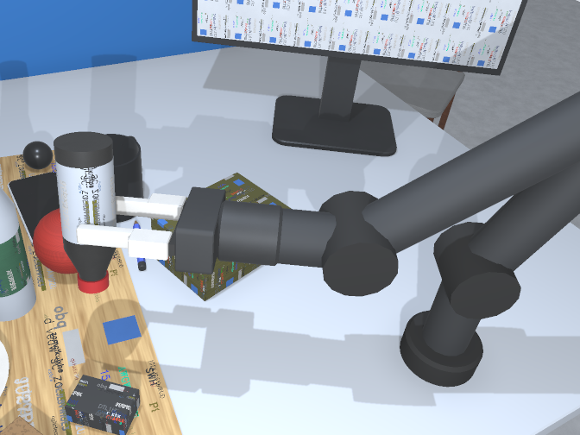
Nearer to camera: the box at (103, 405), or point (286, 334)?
The box at (103, 405) is the nearer one.
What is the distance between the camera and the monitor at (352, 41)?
97.7 cm or so.
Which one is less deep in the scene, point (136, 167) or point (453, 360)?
Point (453, 360) is nearer the lens.
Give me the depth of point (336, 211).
Close to 54.3 cm.
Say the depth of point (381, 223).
Looks like 52.0 cm.
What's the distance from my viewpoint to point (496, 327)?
It's 74.7 cm away.
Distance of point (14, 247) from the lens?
The depth is 61.3 cm.
